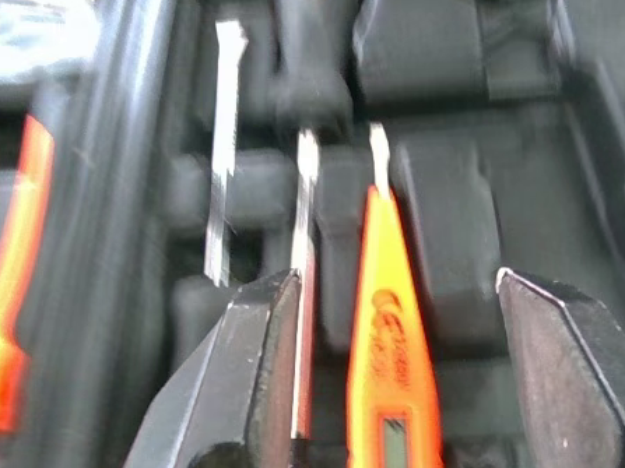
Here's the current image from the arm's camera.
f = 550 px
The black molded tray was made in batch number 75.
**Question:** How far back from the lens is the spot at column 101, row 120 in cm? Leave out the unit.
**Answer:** 15.2

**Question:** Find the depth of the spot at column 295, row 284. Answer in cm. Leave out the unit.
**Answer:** 14.2

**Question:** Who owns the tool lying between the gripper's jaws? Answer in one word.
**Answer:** Unknown

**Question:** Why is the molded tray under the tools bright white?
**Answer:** The tray isn't white; it is black.

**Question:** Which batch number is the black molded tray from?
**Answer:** Batch number 75

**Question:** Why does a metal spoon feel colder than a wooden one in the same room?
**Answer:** Metal conducts heat away from your hand faster than wood does.

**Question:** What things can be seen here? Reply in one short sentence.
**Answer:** There is an orange and yellow tool with a metal tip, thin metal rods, a black molded tray, a blurry orange object at the left, and two gripper jaws.

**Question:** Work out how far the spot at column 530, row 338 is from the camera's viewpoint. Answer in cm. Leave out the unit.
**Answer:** 12.0

